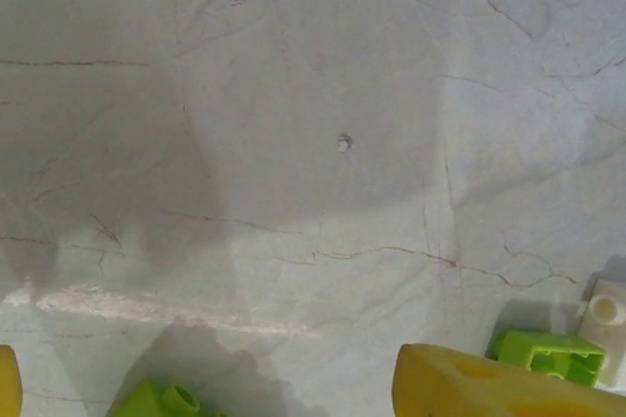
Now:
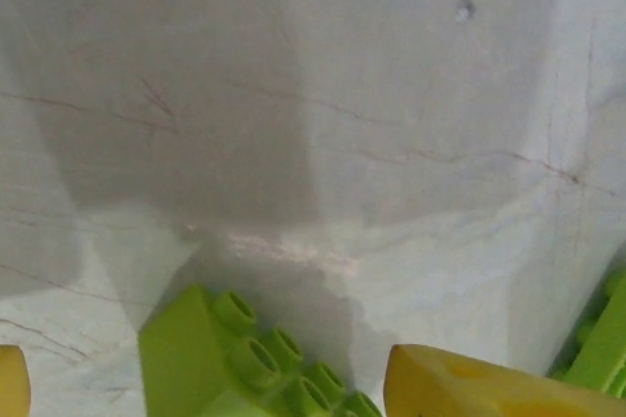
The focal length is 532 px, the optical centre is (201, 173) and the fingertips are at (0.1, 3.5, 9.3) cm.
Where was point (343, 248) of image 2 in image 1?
[269, 338]
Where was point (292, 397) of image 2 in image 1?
out of view
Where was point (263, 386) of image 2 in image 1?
out of view
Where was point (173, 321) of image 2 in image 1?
[127, 414]
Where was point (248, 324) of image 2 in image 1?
[192, 412]
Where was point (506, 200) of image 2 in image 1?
[400, 285]
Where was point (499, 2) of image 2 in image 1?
[370, 134]
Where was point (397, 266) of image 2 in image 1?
[317, 348]
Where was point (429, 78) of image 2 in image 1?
[323, 196]
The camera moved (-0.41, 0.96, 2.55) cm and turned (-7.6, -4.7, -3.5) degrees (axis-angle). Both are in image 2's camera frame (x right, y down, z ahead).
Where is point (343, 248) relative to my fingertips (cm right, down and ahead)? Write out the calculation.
In image 1: (269, 338)
Lens distortion: small
Without the rotation = (269, 338) rotated by (7.6, 4.7, 3.5) degrees = (303, 270)
Shift in x = 303 - 343 = -40 px
Pixels from centre = 303 - 201 = 102 px
Depth = (focal length * move right - pixels from centre * move ahead) / shift = (532 * (-0.41) - 102 * 2.55) / (-40) = (-218.12 - 260.1) / (-40) = -478.22 / (-40) = 12.0 cm
Right of the camera = (x - centre x) * depth / focal length = (343 - 201) * 12.0 / 532 = 3.2 cm
Down from the camera = (y - centre y) * depth / focal length = (248 - 173) * 12.0 / 532 = 1.7 cm
From the fingertips = (right, down, depth) - fingertips = (3.2, 1.7, 12.0) - (0.1, 3.5, 9.3) = (3.1, -1.8, 2.7) cm
Between the fingers? no
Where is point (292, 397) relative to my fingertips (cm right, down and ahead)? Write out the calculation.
In image 1: out of view, so can't triangulate
Depth by eye ≈ 10.0 cm
Right of the camera = (x - centre x) * depth / focal length = (292 - 201) * 10.0 / 532 = 1.7 cm
Down from the camera = (y - centre y) * depth / focal length = (397 - 173) * 10.0 / 532 = 4.2 cm
From the fingertips = (right, down, depth) - fingertips = (1.7, 4.2, 10.0) - (0.1, 3.5, 9.3) = (1.6, 0.7, 0.7) cm
Between the fingers? yes
